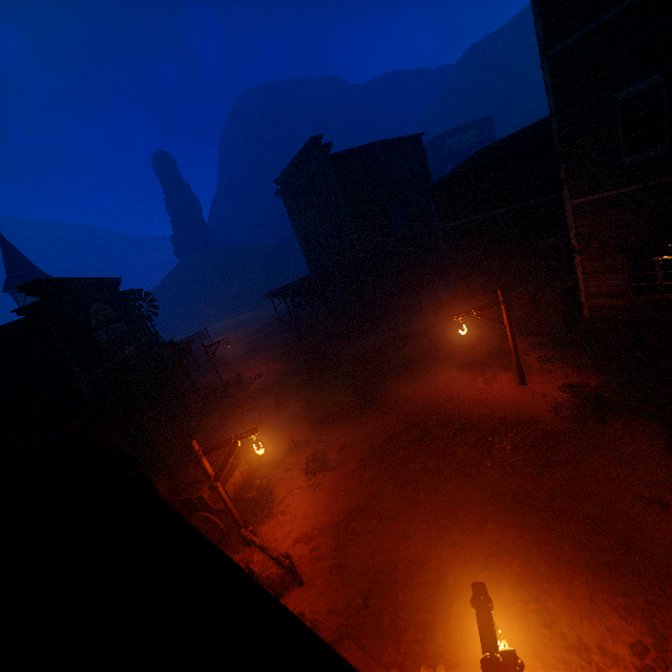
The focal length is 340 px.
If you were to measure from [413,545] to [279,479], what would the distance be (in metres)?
5.30

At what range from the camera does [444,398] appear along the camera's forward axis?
39.8 ft

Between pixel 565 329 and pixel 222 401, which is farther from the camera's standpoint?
pixel 222 401

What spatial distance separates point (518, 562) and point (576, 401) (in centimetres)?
521

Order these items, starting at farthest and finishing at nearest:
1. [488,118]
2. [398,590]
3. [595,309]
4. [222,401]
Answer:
[488,118] → [222,401] → [595,309] → [398,590]

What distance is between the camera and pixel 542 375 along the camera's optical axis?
1128 cm

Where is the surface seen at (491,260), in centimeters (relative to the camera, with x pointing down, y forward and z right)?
(-380, 1700, 789)

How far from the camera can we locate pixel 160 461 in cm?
1338

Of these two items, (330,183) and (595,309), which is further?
(330,183)

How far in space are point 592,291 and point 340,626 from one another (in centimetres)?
1163

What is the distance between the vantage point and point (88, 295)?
1588 centimetres

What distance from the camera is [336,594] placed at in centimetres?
692

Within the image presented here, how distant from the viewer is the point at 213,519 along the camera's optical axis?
359 inches

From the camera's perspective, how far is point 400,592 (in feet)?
21.3

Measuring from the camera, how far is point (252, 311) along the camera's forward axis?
5812cm

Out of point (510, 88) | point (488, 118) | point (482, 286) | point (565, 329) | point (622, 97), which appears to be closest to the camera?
point (622, 97)

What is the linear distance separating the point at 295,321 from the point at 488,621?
2801 cm

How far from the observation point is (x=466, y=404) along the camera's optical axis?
11297 millimetres

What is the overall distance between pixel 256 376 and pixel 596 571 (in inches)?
770

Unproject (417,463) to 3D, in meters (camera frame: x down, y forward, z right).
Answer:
(3.64, 9.58, 2.32)

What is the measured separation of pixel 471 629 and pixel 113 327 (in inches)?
730

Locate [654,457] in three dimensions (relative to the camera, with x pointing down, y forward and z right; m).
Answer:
(2.59, 7.16, 6.79)
